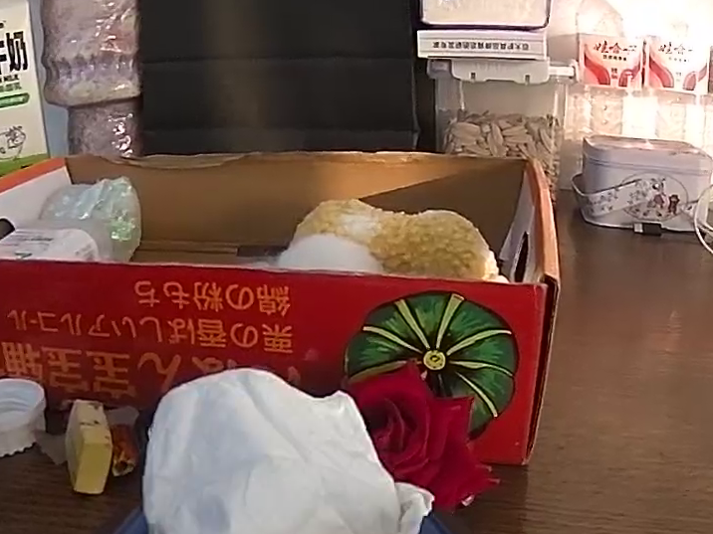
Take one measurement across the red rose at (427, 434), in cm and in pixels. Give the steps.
Actual size ≈ 4.7 cm
Edge pixels: (397, 370), (460, 504)
Size in pixels = √((460 - 397)² + (504 - 370)²) = 148 px
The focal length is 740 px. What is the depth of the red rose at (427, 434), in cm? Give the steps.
Depth = focal length · actual size / size in pixels = 740 · 4.7 / 148 = 23.5 cm
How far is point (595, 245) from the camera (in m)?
0.489
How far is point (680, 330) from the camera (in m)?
0.358
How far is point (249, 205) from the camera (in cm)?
47.8
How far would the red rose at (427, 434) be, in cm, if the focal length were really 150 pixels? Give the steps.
Depth = focal length · actual size / size in pixels = 150 · 4.7 / 148 = 4.8 cm
